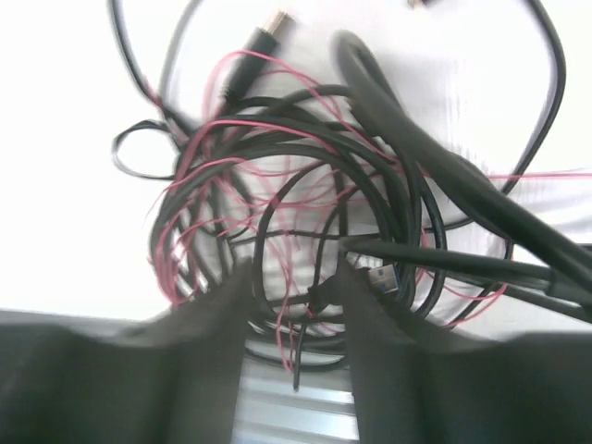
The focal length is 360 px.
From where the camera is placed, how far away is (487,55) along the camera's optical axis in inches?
6.50

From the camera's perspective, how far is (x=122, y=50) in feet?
0.725

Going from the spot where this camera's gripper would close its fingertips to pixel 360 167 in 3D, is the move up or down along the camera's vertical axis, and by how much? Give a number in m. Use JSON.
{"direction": "up", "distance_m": 0.047}

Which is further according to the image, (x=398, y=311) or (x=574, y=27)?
(x=574, y=27)

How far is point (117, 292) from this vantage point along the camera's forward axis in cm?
27.8

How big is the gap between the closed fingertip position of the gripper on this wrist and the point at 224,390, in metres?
0.064

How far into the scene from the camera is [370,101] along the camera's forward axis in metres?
0.084

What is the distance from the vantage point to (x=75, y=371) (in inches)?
1.50

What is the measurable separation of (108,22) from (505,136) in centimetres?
23.5

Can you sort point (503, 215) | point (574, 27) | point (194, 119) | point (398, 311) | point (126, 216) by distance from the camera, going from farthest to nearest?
point (126, 216) → point (194, 119) → point (574, 27) → point (398, 311) → point (503, 215)

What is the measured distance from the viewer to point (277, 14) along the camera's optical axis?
18.8 centimetres

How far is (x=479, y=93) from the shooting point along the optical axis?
6.69 inches

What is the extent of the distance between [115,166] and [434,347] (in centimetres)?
24.5

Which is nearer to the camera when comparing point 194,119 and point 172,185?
point 172,185

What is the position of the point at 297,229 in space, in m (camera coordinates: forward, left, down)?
(0.216, 0.000, 0.002)

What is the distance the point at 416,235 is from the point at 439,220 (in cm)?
1.4

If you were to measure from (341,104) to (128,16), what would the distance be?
0.141 meters

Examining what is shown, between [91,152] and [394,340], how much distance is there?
0.834ft

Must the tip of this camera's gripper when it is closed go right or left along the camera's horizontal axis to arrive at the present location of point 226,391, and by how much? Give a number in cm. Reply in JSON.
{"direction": "left", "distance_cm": 1.8}

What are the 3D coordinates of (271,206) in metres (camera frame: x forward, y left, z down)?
(0.208, 0.015, -0.012)

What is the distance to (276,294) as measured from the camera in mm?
234

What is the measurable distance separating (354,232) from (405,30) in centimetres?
10.5

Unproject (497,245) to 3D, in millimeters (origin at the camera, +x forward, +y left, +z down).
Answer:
(185, -104, 10)

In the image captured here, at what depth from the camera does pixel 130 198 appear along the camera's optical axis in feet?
0.819

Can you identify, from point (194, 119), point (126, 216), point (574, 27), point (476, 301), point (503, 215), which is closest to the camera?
point (503, 215)

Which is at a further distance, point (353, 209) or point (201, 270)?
point (201, 270)

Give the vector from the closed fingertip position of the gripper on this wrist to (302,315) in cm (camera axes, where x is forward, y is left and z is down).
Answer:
(6.3, -0.4, 3.5)
